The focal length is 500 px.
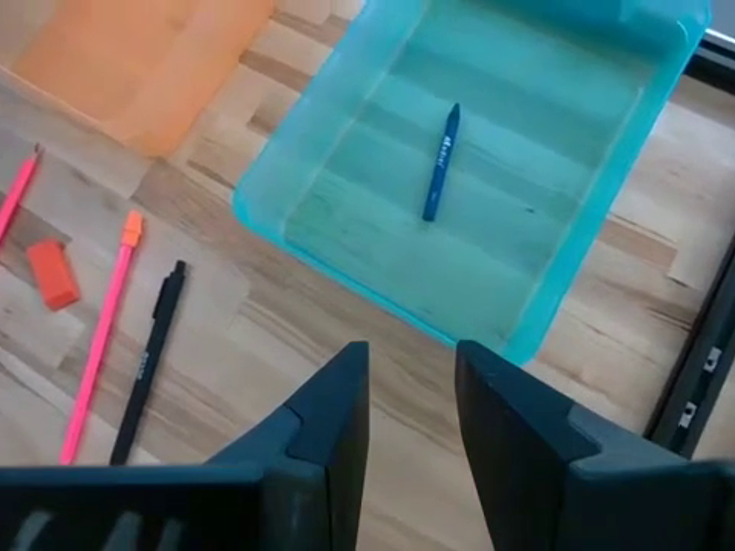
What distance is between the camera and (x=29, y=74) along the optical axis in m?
0.40

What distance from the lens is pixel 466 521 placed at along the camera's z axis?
0.29 meters

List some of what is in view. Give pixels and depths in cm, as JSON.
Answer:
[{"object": "blue crayon", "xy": [441, 159], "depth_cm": 34.3}]

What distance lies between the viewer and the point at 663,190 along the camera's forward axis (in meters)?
0.33

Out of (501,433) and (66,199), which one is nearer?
(501,433)

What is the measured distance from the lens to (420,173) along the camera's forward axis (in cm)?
34.8

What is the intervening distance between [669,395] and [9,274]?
449mm

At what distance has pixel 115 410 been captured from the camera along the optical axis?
326 millimetres

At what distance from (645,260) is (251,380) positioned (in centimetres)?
26.9

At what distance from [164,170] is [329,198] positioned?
0.13 meters

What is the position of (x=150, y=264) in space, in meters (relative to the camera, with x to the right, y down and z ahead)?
(-0.153, -0.008, 0.350)

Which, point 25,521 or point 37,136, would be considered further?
point 37,136

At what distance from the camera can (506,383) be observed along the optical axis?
83 mm

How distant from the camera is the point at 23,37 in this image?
0.41 m

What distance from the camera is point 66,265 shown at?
351 millimetres

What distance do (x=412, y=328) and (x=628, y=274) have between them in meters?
0.14

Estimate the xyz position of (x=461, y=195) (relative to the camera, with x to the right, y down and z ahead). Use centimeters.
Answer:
(6.5, -5.5, 34.2)

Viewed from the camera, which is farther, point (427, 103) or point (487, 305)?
point (427, 103)
